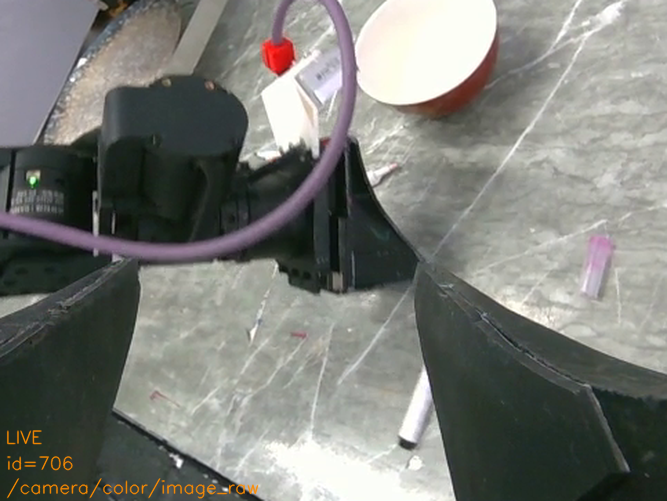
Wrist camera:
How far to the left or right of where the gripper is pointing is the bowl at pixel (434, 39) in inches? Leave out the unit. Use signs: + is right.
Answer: +4.9
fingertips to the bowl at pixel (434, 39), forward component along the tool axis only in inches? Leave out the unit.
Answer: 12.7
